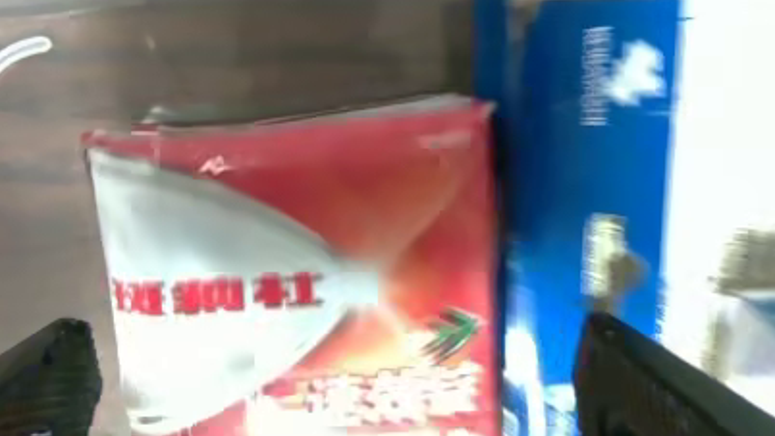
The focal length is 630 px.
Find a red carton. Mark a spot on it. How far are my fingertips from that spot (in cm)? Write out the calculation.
Where the fingertips would meet: at (316, 347), depth ≈ 9.5 cm
Red carton: at (301, 230), depth ≈ 10.1 cm
Forward = object depth − fingertip depth = 10.1 − 9.5 = 0.6 cm
Right of the fingertips ≈ -0.2 cm
Down from the fingertips ≈ -1.7 cm
Distance = √(forward² + right² + down²) = √(0.6² + (-0.2)² + (-1.7)²) = 1.8 cm
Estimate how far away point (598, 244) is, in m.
0.108
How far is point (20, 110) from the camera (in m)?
0.139
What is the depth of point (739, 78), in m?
0.106
